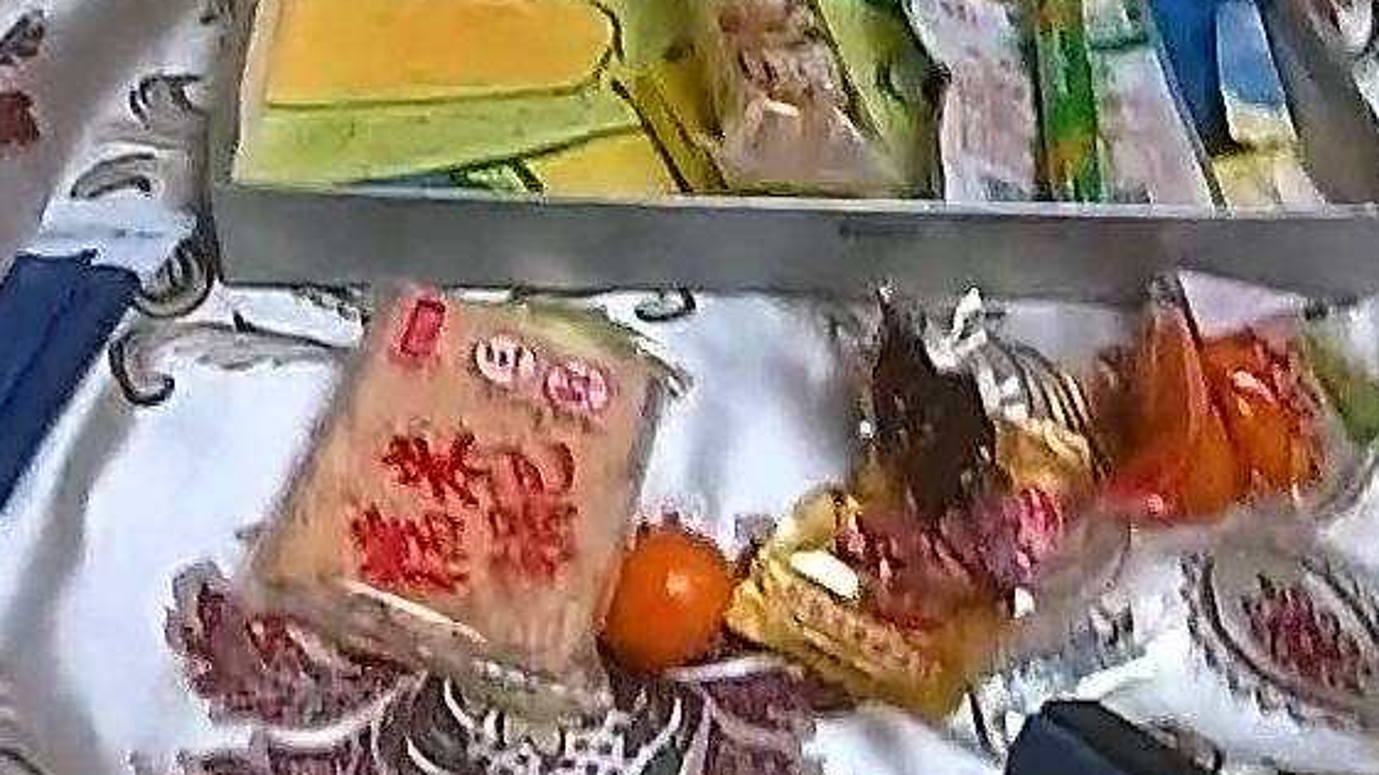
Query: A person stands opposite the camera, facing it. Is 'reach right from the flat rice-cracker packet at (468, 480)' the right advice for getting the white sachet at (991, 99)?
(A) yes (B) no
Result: (B)
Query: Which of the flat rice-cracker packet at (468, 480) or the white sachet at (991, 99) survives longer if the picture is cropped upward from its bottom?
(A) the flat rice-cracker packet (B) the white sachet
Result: (B)
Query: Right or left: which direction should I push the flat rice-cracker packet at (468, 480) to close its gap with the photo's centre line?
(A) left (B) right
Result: (B)
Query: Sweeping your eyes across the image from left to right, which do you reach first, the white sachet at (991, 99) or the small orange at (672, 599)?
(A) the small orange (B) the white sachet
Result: (A)
